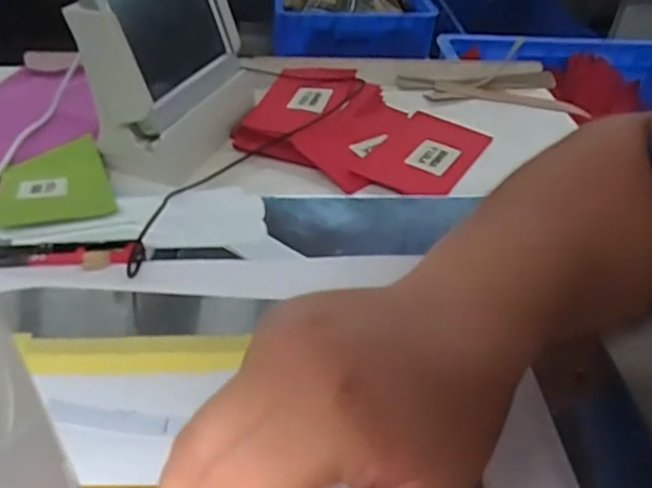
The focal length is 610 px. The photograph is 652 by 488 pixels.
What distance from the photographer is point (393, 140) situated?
0.568 m

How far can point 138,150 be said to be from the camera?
1.584 ft

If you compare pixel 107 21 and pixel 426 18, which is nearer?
pixel 107 21

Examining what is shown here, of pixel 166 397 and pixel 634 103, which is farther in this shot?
pixel 634 103

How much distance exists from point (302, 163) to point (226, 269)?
0.543 ft

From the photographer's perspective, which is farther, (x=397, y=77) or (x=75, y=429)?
(x=397, y=77)

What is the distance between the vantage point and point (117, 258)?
1.250 ft

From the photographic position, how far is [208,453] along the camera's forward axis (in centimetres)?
19.0

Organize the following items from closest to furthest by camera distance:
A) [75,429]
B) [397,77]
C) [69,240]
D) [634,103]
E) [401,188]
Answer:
1. [75,429]
2. [69,240]
3. [401,188]
4. [397,77]
5. [634,103]

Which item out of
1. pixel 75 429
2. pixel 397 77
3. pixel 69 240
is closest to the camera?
pixel 75 429

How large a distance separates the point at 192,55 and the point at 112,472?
39.1cm

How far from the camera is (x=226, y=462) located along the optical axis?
0.184m

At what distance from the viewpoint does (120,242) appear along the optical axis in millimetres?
397

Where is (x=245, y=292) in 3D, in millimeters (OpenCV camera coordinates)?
(-50, 30, 374)

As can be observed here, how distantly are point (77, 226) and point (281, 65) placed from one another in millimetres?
315

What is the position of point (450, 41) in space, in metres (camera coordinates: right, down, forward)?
(0.187, -0.305, 0.923)

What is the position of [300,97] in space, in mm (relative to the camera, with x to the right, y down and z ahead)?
(-25, -141, 584)

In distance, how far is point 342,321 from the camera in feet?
0.652

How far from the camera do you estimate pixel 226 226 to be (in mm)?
415

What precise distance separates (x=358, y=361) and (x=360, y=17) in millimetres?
1255

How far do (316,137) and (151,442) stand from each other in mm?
319

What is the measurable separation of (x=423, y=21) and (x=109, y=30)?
3.604ft

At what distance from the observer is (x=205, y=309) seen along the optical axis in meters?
0.369
